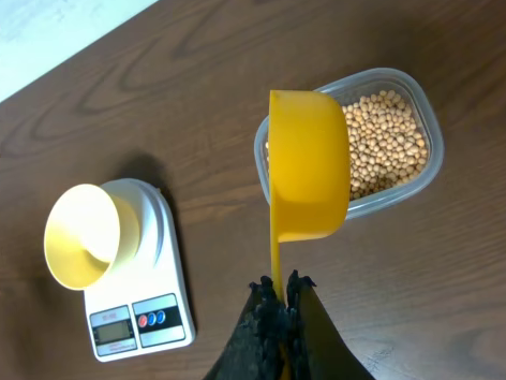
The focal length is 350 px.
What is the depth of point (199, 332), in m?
0.410
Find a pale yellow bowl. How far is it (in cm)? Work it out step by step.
Position in the image: (93, 225)
Endpoints: (46, 259), (129, 206)
Apparent span = √((129 - 46)² + (259 - 206)²) = 98 px
Actual span ≈ 11.9 cm
Depth = focal length · actual span / apparent span = 350 · 11.9 / 98 = 42.5 cm
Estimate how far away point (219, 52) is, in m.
0.465
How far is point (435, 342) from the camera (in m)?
0.317
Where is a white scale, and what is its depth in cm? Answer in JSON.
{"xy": [140, 323], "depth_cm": 42.1}
